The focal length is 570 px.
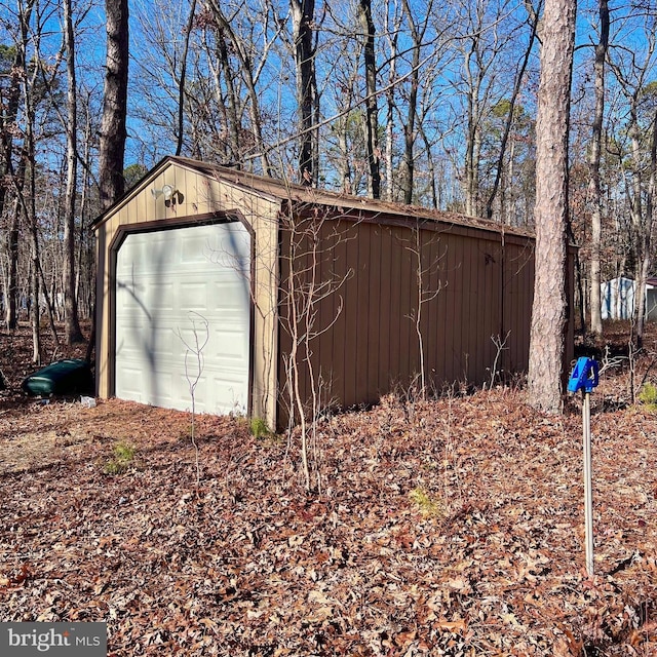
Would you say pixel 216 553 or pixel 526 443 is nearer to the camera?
pixel 216 553

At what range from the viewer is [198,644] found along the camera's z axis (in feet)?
8.52

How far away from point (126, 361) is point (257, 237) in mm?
3230

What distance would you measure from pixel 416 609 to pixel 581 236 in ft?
66.0

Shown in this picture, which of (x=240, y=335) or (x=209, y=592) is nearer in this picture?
(x=209, y=592)

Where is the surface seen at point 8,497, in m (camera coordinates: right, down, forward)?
(-2.56, 1.35, 4.56)

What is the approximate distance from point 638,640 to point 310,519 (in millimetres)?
2019

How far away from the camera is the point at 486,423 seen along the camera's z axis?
231 inches

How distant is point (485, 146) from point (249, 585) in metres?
23.5

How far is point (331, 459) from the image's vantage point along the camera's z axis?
4988mm

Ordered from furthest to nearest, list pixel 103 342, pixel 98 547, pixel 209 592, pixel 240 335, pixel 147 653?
pixel 103 342, pixel 240 335, pixel 98 547, pixel 209 592, pixel 147 653

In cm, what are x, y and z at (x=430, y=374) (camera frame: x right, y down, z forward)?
(138, 62, 771)

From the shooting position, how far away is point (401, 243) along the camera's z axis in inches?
285

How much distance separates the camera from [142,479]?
4832 mm

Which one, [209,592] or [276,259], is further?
[276,259]

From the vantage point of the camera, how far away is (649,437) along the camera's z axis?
18.3 feet

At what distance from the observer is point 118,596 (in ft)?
9.91

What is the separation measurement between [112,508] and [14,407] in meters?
4.57

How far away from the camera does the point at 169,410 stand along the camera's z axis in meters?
7.43

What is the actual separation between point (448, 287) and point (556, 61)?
305 centimetres

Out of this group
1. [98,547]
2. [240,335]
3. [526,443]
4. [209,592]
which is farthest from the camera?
[240,335]

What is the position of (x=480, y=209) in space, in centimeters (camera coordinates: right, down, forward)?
(610, -474, 2281)

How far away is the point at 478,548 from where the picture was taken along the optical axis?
134 inches
